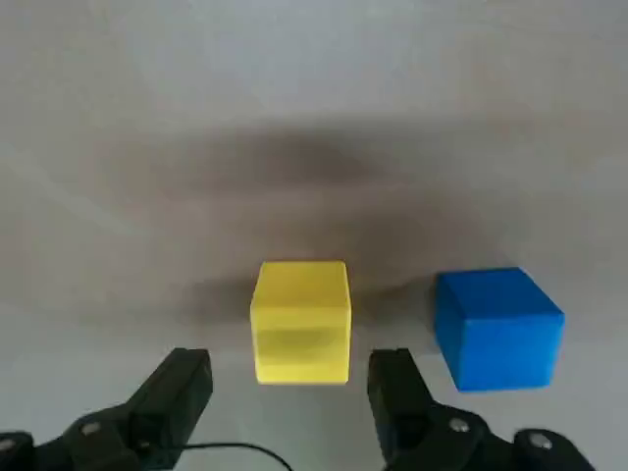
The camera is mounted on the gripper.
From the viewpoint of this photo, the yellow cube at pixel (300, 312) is 181 millimeters away.
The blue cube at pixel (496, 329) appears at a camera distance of 185 millimeters.
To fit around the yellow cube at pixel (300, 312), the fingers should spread 47 millimeters.
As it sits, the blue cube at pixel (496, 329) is 50 millimeters tall.
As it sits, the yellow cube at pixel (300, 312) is 49 millimeters tall.
